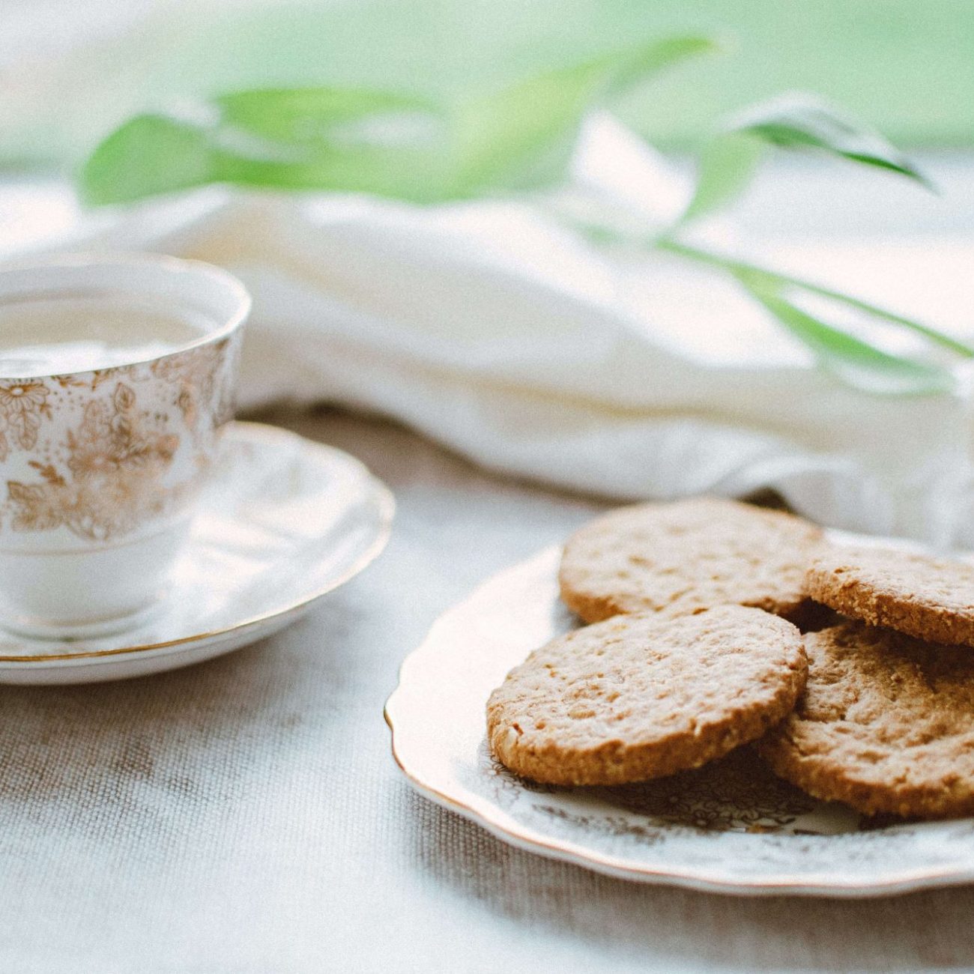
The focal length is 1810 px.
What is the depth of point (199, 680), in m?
0.44
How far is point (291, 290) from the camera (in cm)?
55.0
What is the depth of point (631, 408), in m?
0.54
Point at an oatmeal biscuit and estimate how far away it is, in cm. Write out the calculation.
Pixel: (645, 697)
Endpoints: (487, 734), (802, 655)
Size in pixels = sqrt((802 - 487)**2 + (734 - 655)**2) = 325 px
Actual size ~ 6.9 cm
Depth = focal length * actual size / size in pixels = 1810 * 6.9 / 325 = 38.4 cm
